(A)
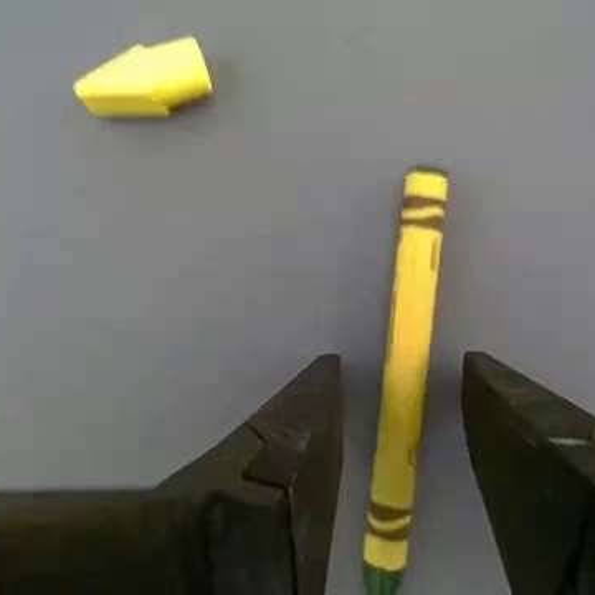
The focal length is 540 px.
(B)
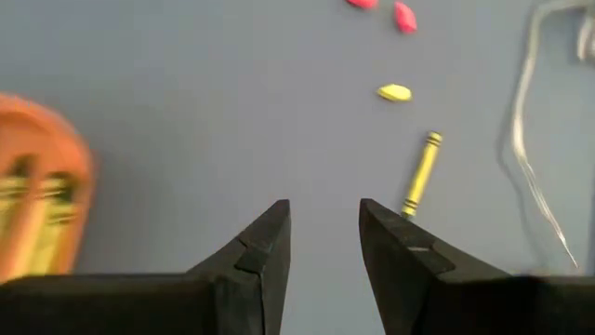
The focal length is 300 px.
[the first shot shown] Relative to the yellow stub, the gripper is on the right.
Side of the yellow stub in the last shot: right.
